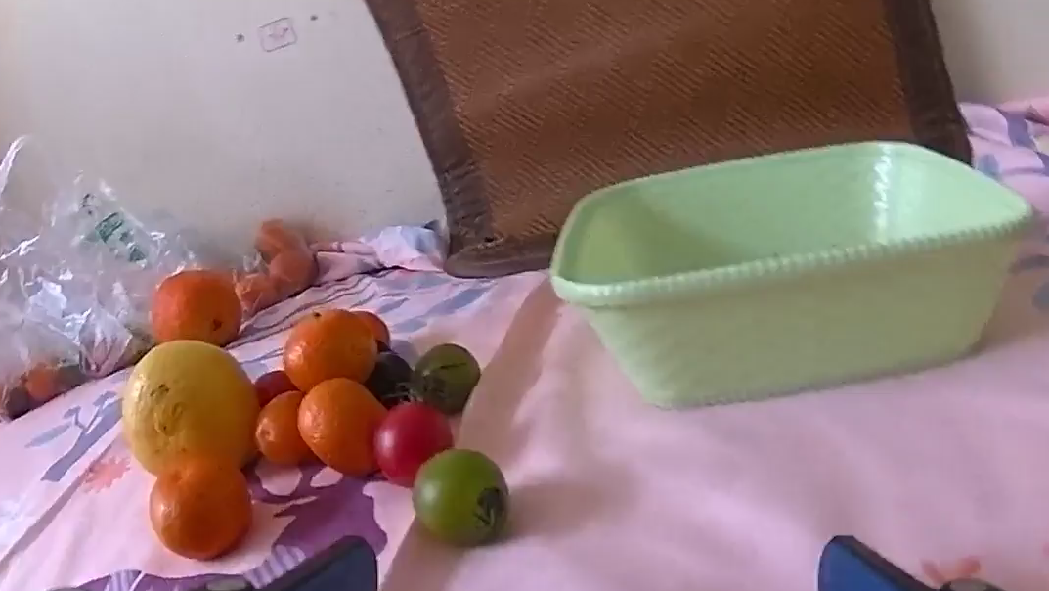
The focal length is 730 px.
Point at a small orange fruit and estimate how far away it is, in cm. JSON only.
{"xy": [336, 417], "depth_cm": 25.4}
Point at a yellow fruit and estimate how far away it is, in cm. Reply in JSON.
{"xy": [190, 399], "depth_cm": 26.5}
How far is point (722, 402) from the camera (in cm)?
25.3
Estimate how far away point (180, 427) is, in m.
0.261
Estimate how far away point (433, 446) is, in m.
0.247
